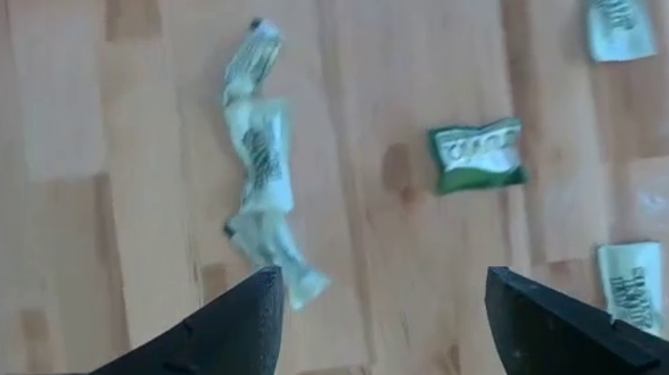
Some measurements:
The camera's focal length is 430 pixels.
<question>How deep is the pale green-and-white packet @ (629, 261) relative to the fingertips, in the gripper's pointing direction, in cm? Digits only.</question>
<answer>10.7</answer>
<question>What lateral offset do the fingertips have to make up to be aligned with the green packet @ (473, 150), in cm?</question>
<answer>right 5.4</answer>
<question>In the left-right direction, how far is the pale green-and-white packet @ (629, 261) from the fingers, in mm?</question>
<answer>right 139</answer>
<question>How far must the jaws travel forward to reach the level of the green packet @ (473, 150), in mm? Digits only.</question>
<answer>125</answer>
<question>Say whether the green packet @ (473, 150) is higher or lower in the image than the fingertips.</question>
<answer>higher</answer>
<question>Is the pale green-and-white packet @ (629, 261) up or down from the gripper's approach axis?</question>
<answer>down</answer>
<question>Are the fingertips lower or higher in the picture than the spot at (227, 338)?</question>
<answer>higher</answer>
